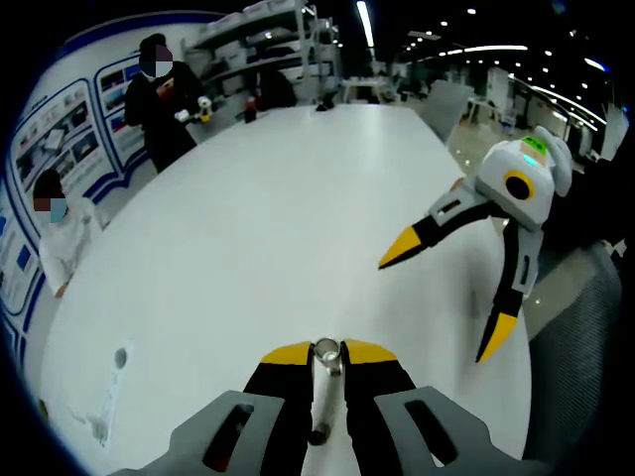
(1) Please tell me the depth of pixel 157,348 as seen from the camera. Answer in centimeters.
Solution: 20.3 centimeters
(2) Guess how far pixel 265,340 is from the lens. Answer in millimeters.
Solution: 218 millimeters
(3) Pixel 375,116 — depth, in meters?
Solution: 0.896 meters
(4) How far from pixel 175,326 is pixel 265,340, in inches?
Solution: 5.8 inches
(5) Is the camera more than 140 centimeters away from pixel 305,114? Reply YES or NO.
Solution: NO
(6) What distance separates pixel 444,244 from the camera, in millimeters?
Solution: 292 millimeters
